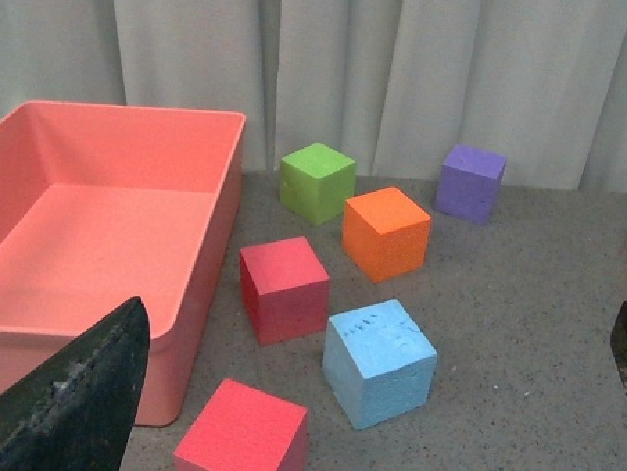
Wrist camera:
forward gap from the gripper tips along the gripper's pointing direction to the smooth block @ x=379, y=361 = 20 centimeters
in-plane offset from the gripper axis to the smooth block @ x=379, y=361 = right by 3 centimeters; down by 21 centimeters
